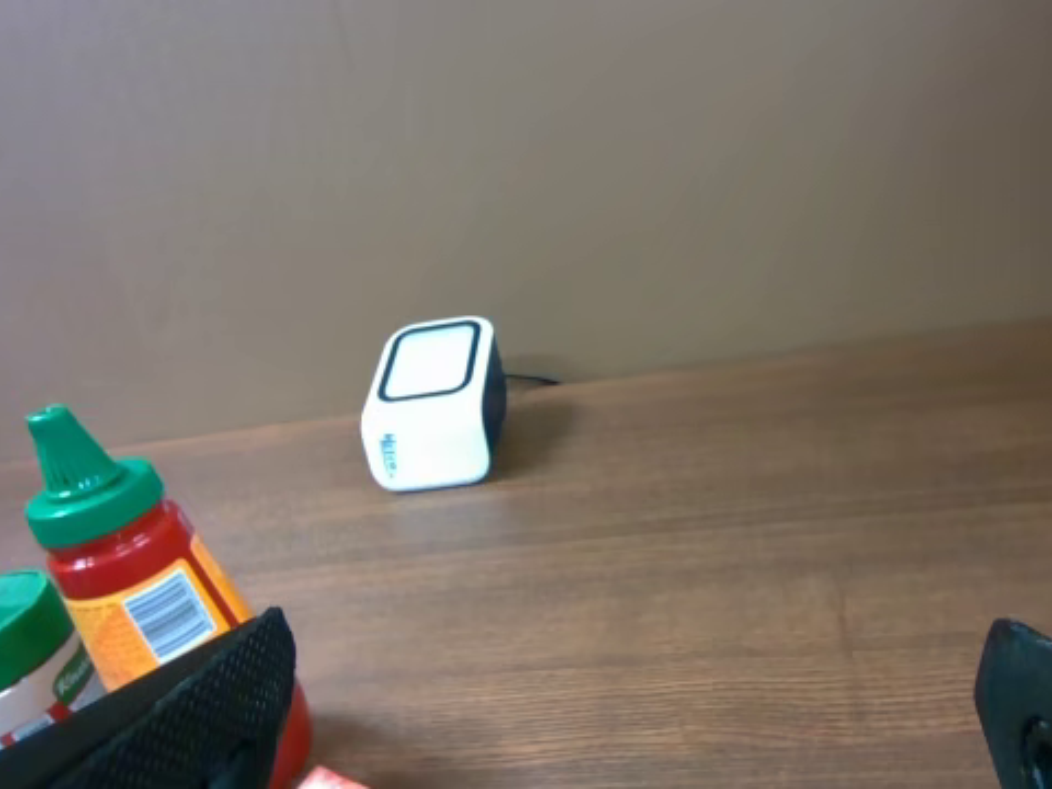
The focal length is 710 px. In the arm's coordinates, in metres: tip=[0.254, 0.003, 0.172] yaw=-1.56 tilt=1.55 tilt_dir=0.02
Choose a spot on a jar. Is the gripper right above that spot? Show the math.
Jar: at (20, 680)
Where the gripper would land: below the picture
Offset right in the picture ≈ -0.277 m
Offset up in the picture ≈ 0.138 m
Picture right, in the arm's axes = (cos(yaw), sin(yaw)) = (cos(-1.56), sin(-1.56)) = (0.011, -1.000)
Picture up, in the arm's axes = (-sin(yaw), cos(yaw)) = (1.000, 0.011)
Move = offset right · picture right + offset up · picture up = -0.277 · (0.011, -1.000) + 0.138 · (1.000, 0.011) = (0.135, 0.279) m
New position = tip + move = (0.254, 0.003) + (0.135, 0.279) = (0.389, 0.282) m
Distance to move = √(0.135² + 0.279²) = 0.310 m
Lined up (within 0.02 m)? 0.310 ≥ 0.02, so no
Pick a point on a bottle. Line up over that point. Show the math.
Bottle: at (152, 599)
Where the gripper would land: below the picture
Offset right in the picture ≈ -0.190 m
Offset up in the picture ≈ 0.125 m
Picture right, in the arm's axes = (cos(yaw), sin(yaw)) = (cos(-1.56), sin(-1.56)) = (0.011, -1.000)
Picture up, in the arm's axes = (-sin(yaw), cos(yaw)) = (1.000, 0.011)
Move = offset right · picture right + offset up · picture up = -0.190 · (0.011, -1.000) + 0.125 · (1.000, 0.011) = (0.123, 0.191) m
New position = tip + move = (0.254, 0.003) + (0.123, 0.191) = (0.377, 0.194) m
Distance to move = √(0.123² + 0.191²) = 0.227 m
Lined up to begin with (within 0.02 m)? 0.227 ≥ 0.02, so no
